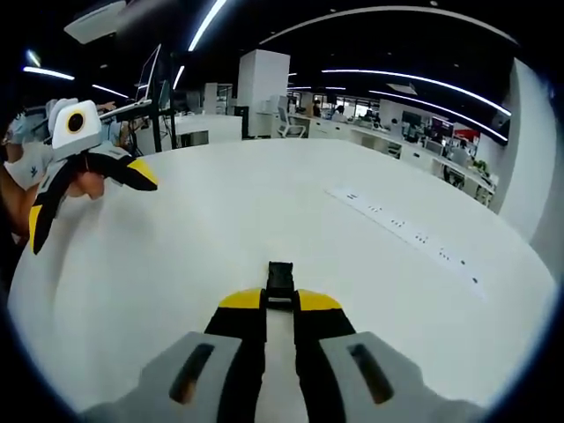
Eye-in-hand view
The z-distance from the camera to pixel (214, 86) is 4451 mm.
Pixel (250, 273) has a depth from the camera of 144 mm.
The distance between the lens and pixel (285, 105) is 3303 mm.
